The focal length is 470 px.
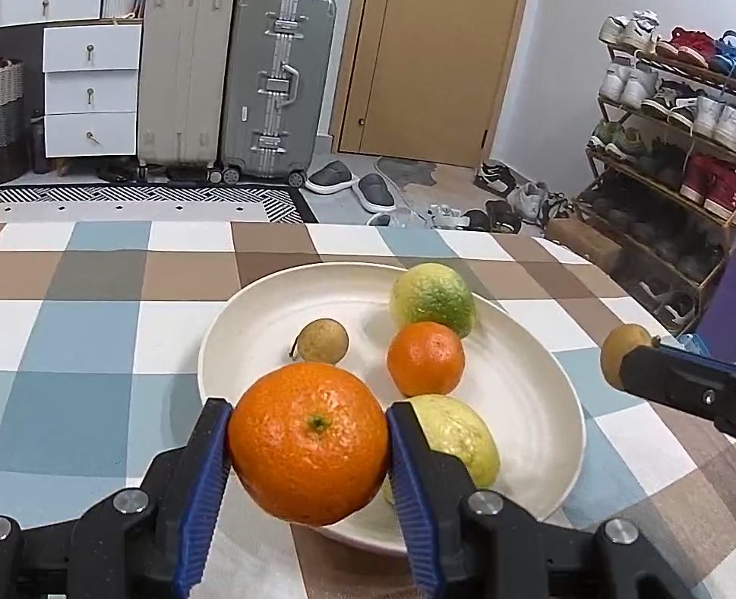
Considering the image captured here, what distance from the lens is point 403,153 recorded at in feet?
8.065

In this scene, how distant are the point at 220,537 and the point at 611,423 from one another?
0.881 feet

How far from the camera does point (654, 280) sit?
1576mm

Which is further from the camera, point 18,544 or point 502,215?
point 502,215

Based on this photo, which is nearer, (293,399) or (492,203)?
(293,399)

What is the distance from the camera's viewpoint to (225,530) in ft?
0.590

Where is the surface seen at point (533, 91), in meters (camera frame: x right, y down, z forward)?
(0.955, -1.141, 2.316)

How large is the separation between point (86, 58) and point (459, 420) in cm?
178.1

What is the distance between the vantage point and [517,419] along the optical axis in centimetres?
27.2

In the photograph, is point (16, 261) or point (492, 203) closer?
point (16, 261)

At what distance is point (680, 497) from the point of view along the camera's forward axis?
0.246 metres

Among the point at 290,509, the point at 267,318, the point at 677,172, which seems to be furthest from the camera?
the point at 677,172

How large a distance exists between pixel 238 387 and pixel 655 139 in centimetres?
191.4

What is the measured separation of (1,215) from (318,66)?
125.7 centimetres

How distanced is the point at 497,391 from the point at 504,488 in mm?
79

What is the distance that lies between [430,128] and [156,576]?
2573mm

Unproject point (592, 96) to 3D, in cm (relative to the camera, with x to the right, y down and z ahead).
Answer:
(112.0, -96.3, 193.7)

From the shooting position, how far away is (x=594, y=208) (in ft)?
5.769

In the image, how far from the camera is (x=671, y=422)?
31.4 centimetres

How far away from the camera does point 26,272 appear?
0.285 metres

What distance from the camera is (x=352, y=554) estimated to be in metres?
0.185

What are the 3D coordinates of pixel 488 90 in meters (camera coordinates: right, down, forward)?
(0.702, -1.150, 2.371)

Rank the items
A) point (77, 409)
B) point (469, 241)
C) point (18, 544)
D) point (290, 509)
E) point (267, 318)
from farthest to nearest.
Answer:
point (469, 241)
point (267, 318)
point (77, 409)
point (290, 509)
point (18, 544)
